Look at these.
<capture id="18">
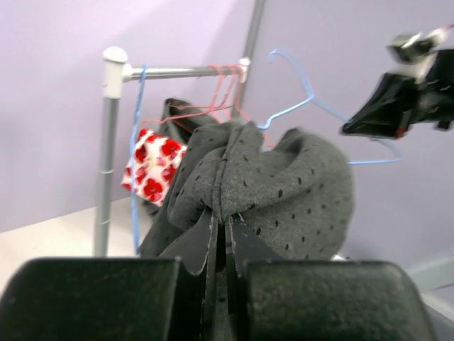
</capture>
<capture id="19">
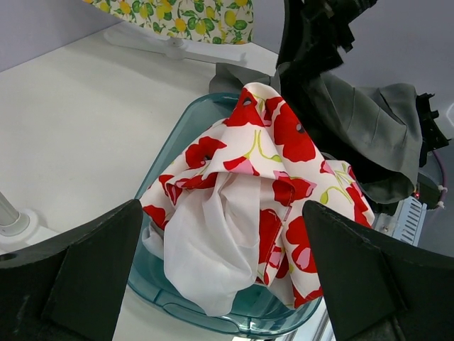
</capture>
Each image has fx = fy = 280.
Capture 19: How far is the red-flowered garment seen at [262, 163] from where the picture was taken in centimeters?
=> About 23.3 centimeters
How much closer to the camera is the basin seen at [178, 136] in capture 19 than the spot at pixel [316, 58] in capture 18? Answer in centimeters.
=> 50.5 centimeters
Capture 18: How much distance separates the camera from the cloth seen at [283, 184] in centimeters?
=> About 13.2 centimeters
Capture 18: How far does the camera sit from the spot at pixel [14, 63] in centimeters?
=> About 58.3 centimeters
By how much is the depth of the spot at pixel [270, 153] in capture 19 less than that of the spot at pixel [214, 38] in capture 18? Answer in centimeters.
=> 70.8 centimeters
